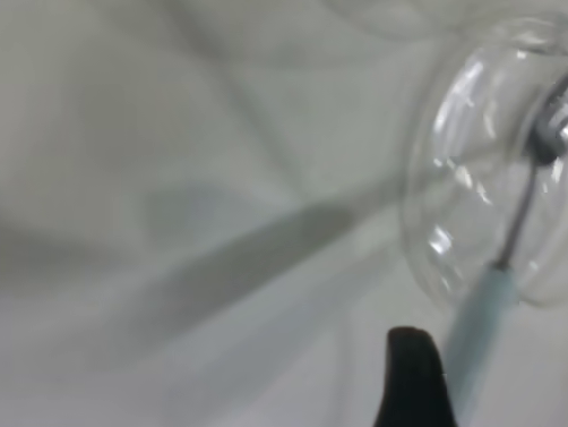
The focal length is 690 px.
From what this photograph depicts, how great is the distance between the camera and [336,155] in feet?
0.558

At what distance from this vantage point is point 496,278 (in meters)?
0.230

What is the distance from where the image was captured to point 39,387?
0.135m

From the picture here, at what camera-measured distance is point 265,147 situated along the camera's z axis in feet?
0.510

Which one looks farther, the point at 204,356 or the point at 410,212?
the point at 410,212

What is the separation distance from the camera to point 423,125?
18.8cm

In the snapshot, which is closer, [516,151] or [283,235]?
[283,235]

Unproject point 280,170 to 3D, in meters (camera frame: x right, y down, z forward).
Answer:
(-0.001, -0.010, 0.160)

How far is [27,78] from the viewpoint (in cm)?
12.0

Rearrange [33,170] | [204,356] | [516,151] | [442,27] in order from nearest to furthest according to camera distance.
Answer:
[33,170] < [204,356] < [442,27] < [516,151]

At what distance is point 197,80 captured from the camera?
0.141 metres

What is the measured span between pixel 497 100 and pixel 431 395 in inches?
5.09

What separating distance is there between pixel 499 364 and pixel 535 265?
38 mm

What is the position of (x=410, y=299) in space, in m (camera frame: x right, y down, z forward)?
(0.037, 0.025, 0.203)

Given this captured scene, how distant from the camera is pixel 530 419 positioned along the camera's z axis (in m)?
0.273

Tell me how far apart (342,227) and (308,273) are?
1.5 cm

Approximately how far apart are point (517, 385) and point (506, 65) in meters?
0.124
